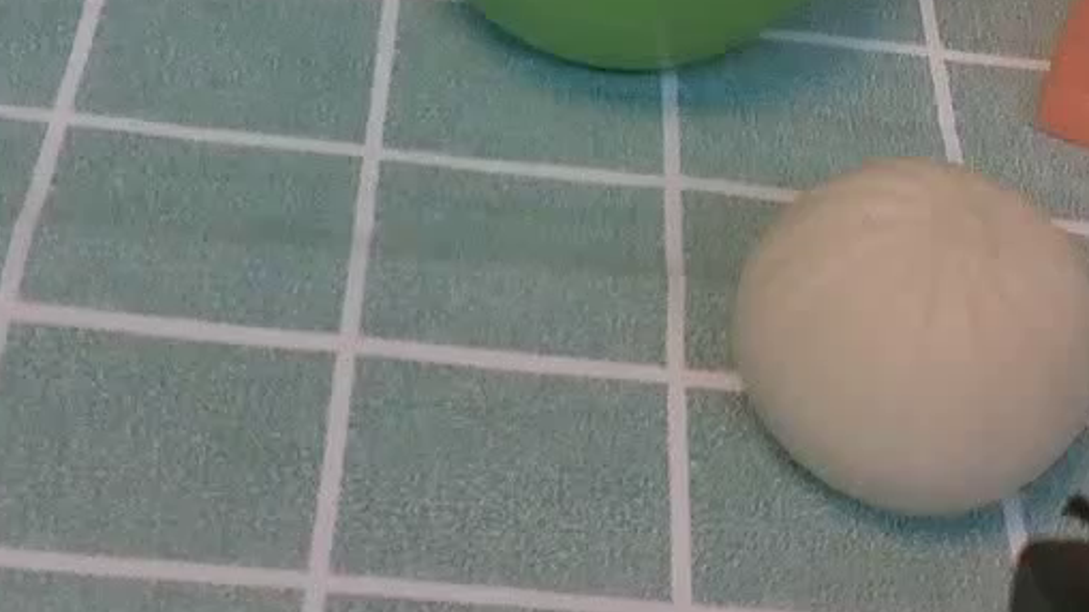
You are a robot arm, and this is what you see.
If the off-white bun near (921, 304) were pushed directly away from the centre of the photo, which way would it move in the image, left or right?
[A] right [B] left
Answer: A
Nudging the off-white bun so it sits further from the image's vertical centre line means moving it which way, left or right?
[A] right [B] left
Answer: A
